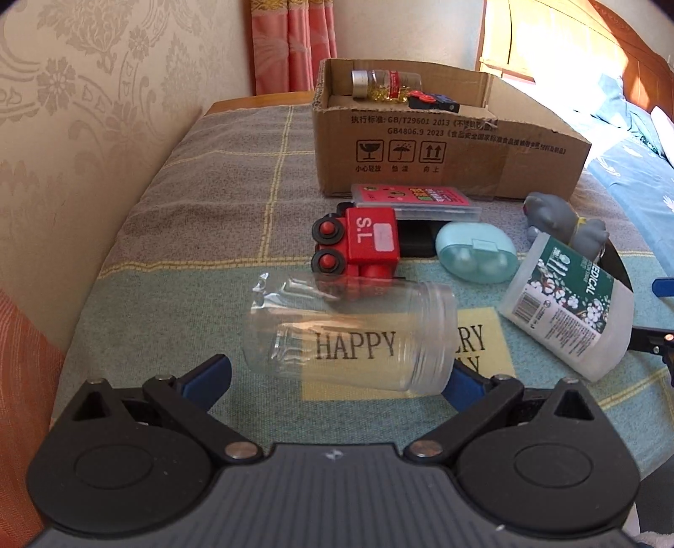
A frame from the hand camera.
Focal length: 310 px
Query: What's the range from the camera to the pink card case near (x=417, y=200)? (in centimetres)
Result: about 20.3cm
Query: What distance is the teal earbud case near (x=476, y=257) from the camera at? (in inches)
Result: about 7.2in
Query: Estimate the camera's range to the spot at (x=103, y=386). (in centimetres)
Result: about 7.4cm
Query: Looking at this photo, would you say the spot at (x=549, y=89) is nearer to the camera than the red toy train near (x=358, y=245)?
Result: no
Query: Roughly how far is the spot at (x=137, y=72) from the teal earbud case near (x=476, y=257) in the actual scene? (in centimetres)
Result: about 37.2cm
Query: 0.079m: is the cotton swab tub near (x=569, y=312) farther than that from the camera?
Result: yes
